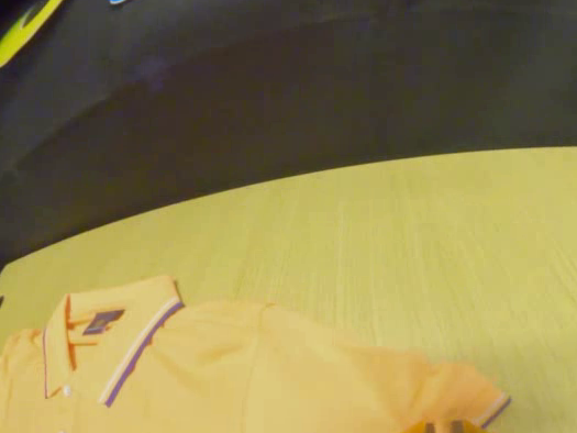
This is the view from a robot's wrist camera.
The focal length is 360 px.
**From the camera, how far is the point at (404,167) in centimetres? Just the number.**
32.3

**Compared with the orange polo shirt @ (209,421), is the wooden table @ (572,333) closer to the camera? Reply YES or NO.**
YES

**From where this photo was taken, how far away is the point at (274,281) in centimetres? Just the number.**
23.3

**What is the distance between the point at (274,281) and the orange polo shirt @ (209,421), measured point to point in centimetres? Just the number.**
11.0

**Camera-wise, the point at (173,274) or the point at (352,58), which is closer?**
point at (173,274)

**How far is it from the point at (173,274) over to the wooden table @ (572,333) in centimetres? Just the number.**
29.0

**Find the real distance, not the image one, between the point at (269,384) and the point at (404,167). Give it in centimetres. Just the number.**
25.0

